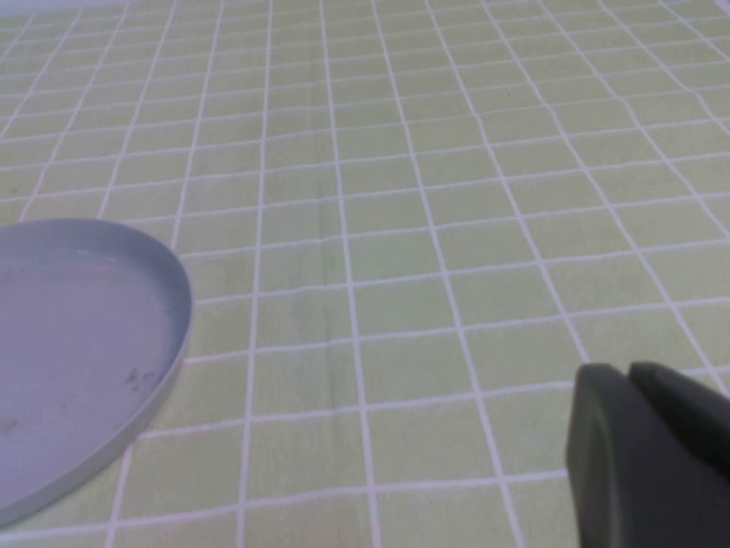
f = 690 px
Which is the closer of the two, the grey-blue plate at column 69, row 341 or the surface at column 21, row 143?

grey-blue plate at column 69, row 341

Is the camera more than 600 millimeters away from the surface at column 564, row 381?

No.

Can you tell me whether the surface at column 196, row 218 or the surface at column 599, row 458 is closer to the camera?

surface at column 599, row 458

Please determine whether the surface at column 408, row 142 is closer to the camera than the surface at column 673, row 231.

No.

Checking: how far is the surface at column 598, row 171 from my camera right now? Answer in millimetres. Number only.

413

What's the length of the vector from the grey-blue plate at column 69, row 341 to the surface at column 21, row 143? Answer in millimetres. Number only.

218

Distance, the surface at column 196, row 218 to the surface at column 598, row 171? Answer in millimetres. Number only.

238

